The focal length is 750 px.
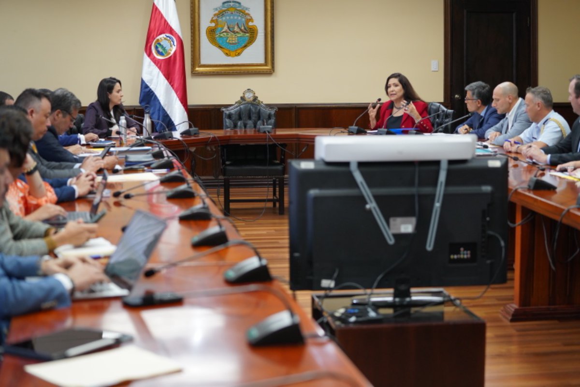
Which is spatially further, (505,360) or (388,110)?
(388,110)

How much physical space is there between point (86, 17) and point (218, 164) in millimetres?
2009

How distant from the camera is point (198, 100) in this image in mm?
7863

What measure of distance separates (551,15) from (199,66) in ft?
12.4

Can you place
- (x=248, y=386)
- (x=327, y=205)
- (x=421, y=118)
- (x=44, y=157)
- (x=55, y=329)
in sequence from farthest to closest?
(x=421, y=118), (x=44, y=157), (x=327, y=205), (x=55, y=329), (x=248, y=386)

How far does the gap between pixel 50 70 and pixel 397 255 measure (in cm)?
644

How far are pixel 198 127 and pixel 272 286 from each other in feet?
20.6

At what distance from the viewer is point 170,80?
720 centimetres

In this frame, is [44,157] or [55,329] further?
[44,157]

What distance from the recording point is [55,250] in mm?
2127

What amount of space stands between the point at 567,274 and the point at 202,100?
5077 millimetres

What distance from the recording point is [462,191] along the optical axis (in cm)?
206

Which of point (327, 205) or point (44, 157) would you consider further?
point (44, 157)

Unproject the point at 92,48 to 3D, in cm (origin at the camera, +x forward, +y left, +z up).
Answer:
(771, 204, 149)

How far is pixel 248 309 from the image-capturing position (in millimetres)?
1565

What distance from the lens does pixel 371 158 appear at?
200 centimetres

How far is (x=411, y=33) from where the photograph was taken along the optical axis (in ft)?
26.0

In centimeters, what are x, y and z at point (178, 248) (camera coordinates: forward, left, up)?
(211, 31, -15)

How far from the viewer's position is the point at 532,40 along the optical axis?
795 cm

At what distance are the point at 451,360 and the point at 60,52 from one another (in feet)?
21.3

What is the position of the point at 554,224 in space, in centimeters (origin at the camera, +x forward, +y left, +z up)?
(341, -120, -14)

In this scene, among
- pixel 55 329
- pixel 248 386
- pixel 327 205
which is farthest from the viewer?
pixel 327 205

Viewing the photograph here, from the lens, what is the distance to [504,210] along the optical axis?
2.11m
